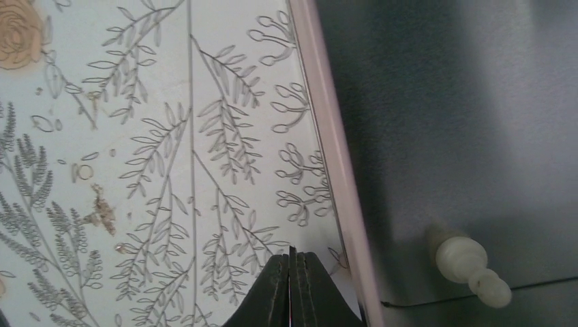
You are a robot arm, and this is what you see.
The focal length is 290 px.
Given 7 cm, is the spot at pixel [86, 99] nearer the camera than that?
No.
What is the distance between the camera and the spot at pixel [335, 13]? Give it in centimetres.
9.7
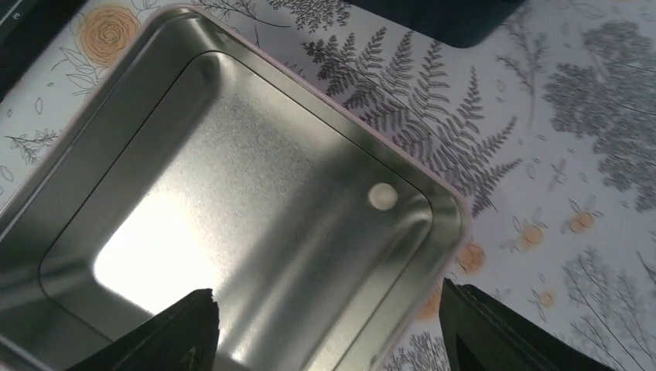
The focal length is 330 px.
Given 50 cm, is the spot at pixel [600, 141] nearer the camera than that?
Yes.
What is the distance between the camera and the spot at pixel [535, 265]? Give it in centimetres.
21.3
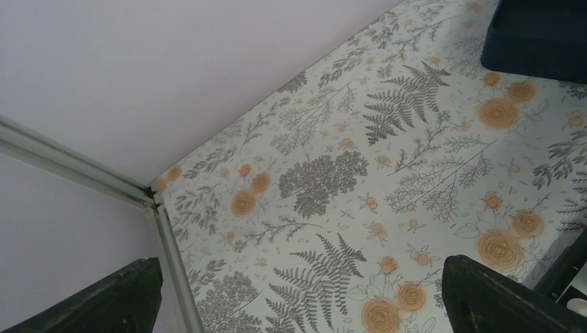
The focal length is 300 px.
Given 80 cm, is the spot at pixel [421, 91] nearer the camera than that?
Yes.
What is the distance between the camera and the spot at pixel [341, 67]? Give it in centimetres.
50.0
